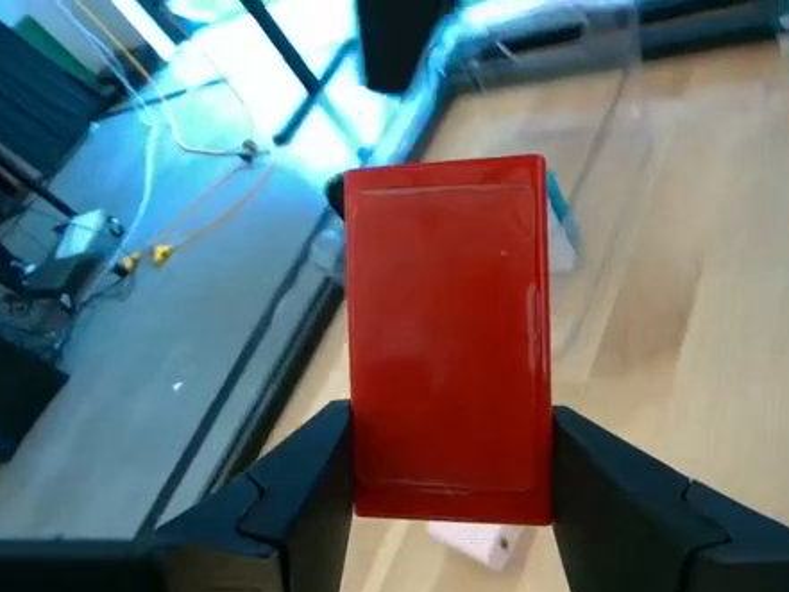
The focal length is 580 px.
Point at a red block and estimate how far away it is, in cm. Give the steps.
Location: (448, 270)
Edges: (444, 163), (453, 519)
Span in pixels = √((453 - 444)² + (519 - 163)²) = 356 px
Physical span ≈ 5.9 cm
Distance from the camera = focal length × physical span / span in pixels = 580 × 5.9 / 356 = 9.6 cm
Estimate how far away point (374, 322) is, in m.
0.098
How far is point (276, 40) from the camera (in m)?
2.836
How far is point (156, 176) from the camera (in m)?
3.539
